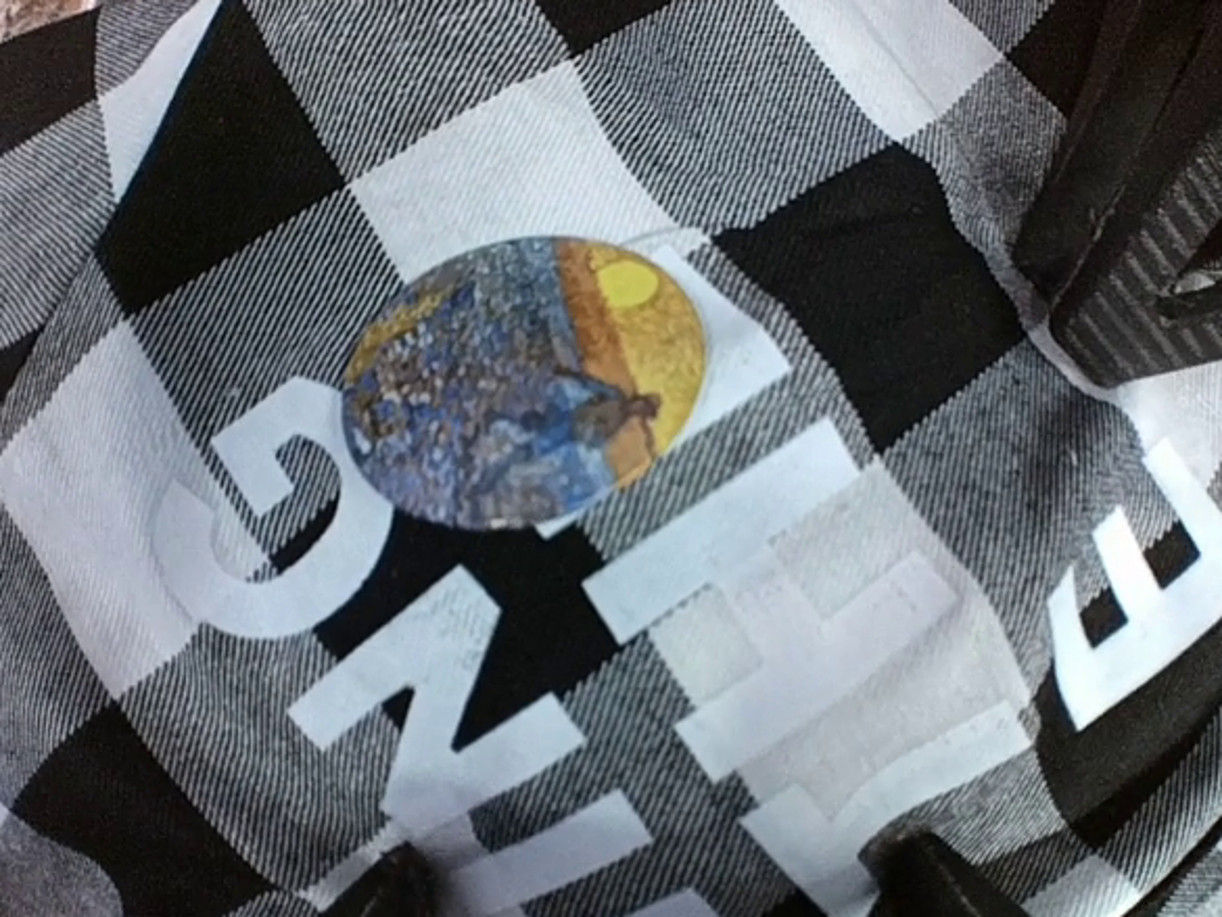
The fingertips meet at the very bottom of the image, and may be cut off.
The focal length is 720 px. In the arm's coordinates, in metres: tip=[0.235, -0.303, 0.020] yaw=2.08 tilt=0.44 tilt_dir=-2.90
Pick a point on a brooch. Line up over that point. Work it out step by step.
Brooch: pixel (527, 381)
Where the gripper would land: (667, 884)
Gap right in the picture ≈ -0.017 m
Gap up in the picture ≈ 0.070 m
Picture right, in the arm's axes = (cos(yaw), sin(yaw)) = (cos(2.08), sin(2.08)) = (-0.487, 0.873)
Picture up, in the arm's axes = (-sin(yaw), cos(yaw)) = (-0.873, -0.487)
Move = gap right * picture right + gap up * picture up = -0.017 * (-0.487, 0.873) + 0.070 * (-0.873, -0.487) = (-0.053, -0.049) m
Goal = tip + move = (0.235, -0.303) + (-0.053, -0.049) = (0.182, -0.352) m
Distance to move = sqrt((-0.053)^2 + (-0.049)^2) = 0.072 m
Lined up to begin with (within 0.02 m)? 0.072 >= 0.02, so no
